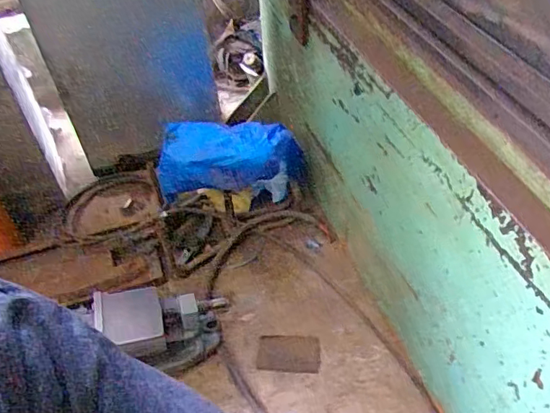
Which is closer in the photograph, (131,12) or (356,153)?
(356,153)

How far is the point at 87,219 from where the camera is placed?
126.3cm

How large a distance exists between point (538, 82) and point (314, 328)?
2.107 feet

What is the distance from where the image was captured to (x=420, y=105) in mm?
693

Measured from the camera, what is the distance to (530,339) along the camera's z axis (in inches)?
21.92

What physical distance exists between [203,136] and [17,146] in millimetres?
439

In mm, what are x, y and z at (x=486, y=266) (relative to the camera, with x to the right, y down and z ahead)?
(253, 72, 602)

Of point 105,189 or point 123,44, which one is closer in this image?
point 123,44

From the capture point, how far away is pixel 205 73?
121.0 centimetres

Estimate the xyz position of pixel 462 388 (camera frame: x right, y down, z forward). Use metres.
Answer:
(0.278, 0.270, 0.747)

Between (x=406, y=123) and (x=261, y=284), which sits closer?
(x=406, y=123)

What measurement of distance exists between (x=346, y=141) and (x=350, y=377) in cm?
43.6

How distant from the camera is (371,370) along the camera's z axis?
930 mm

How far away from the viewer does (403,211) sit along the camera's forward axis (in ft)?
2.558

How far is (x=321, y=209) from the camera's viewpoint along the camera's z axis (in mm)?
1137

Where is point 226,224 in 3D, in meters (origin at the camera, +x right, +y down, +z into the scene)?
(-0.112, 0.042, 1.154)

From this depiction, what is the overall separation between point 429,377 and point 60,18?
1054 millimetres

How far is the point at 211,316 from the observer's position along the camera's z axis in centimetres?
97.6

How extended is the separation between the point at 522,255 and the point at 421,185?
7.49 inches

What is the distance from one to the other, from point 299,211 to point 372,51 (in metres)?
0.455

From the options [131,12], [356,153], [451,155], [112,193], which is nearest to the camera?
[451,155]

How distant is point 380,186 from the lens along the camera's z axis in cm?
83.7

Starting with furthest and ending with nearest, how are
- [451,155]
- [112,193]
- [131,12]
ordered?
[112,193], [131,12], [451,155]
